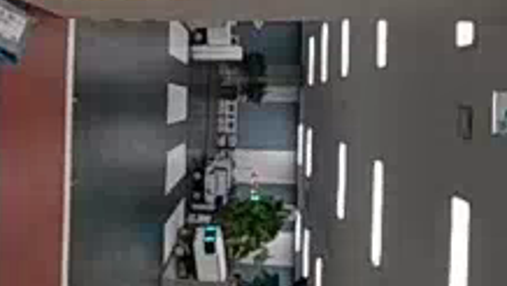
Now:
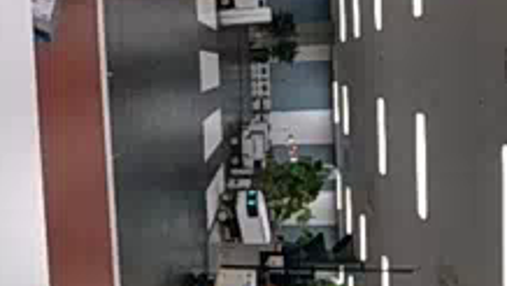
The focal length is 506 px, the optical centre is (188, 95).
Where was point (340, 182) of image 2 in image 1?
[300, 224]
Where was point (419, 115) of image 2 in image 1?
[378, 162]
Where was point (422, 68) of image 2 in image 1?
[382, 118]
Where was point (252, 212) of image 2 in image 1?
[209, 249]
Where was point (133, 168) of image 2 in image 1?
[91, 196]
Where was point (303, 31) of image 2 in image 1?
[272, 72]
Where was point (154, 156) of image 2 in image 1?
[114, 186]
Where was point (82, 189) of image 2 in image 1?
[36, 214]
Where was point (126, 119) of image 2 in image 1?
[88, 147]
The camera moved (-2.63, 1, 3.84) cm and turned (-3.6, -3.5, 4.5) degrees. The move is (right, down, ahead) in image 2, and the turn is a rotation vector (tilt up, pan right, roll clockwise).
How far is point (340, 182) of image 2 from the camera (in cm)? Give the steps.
Same point in image 1: (300, 224)
Lens distortion: small
Corrected for the turn = (300, 224) rotated by (3.6, 3.5, -4.5) degrees = (340, 182)
Parallax in x = 340 - 340 = 0 px, too small to triangulate
Depth by eye ≈ 1069.2 cm
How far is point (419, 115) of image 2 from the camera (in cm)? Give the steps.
Same point in image 1: (378, 162)
Lens distortion: small
Corrected for the turn = (378, 162) rotated by (3.6, 3.5, -4.5) degrees = (417, 115)
Parallax in x = 417 - 419 = -2 px, too small to triangulate
Depth by eye ≈ 605.3 cm
